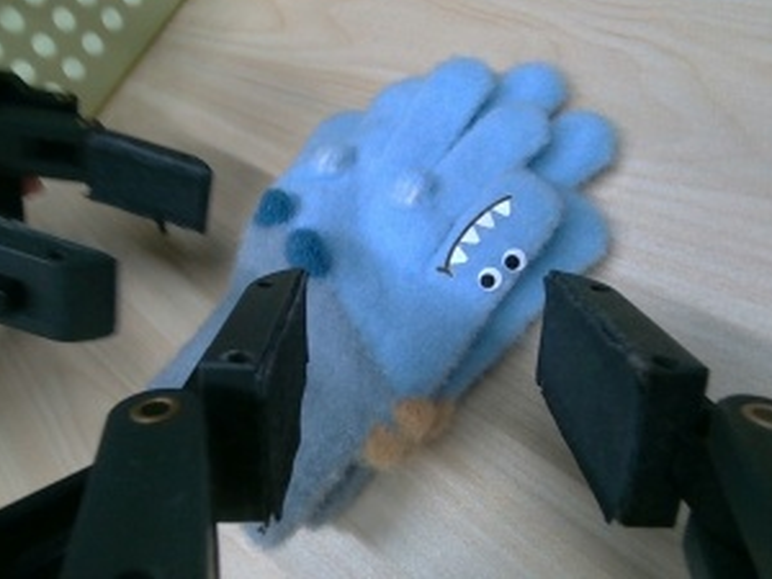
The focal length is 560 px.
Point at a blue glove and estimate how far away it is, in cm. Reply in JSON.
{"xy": [425, 209], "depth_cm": 14.4}
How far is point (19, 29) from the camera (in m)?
0.240
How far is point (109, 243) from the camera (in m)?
0.237
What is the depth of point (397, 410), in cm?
13.2
